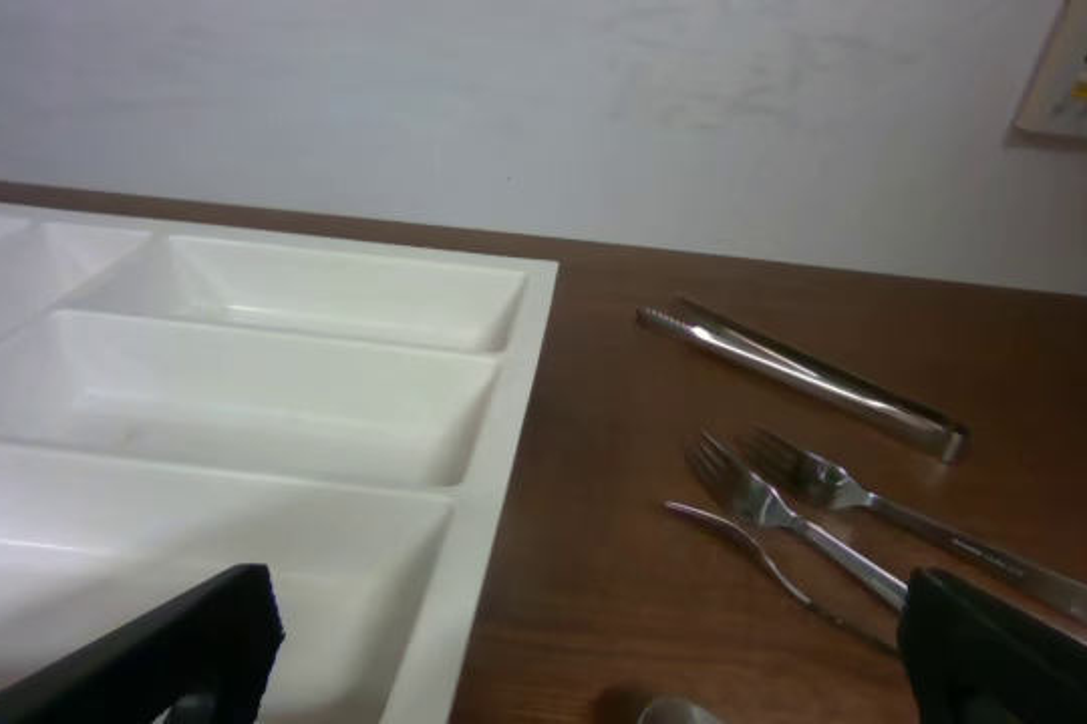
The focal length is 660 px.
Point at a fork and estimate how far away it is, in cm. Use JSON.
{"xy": [810, 475], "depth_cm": 34.7}
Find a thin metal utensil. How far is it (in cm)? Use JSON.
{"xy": [715, 521], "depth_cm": 32.3}
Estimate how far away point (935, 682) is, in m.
0.086
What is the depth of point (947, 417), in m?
0.390
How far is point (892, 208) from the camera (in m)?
0.584
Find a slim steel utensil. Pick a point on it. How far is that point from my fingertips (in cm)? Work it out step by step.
Where the fingertips would meet: at (580, 599), depth ≈ 9.5 cm
Slim steel utensil: at (916, 423), depth ≈ 39.1 cm
Ahead = object depth - fingertip depth = 39.1 - 9.5 = 29.6 cm
Right of the fingertips ≈ 20.2 cm
Down from the fingertips ≈ 0.4 cm
Total distance = √(ahead² + right² + down²) = √(29.6² + 20.2² + 0.4²) = 35.8 cm
